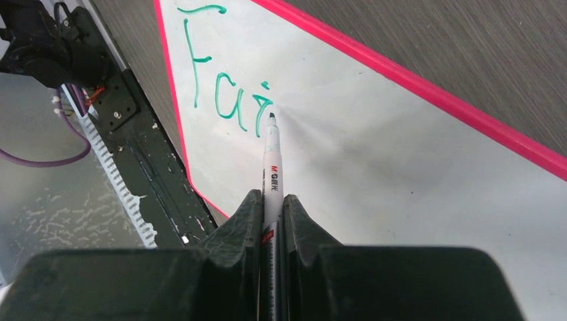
**Tell me the distance from the camera to the spot at pixel (345, 152). I need it in inches.**
approximately 6.8 inches

**In the actual world, the spot at pixel (297, 31) is how far from the spot at pixel (127, 226) (inches)?**
approximately 17.6 inches

**Given the spot at pixel (186, 227) and the spot at pixel (297, 31), return the one farther from the camera.**
the spot at pixel (186, 227)

**Which of the spot at pixel (414, 130) and the spot at pixel (127, 226) is at the greater distance from the camera?**
the spot at pixel (127, 226)

**I want the one farther from the camera, the spot at pixel (422, 243) or the spot at pixel (39, 186).**
the spot at pixel (39, 186)

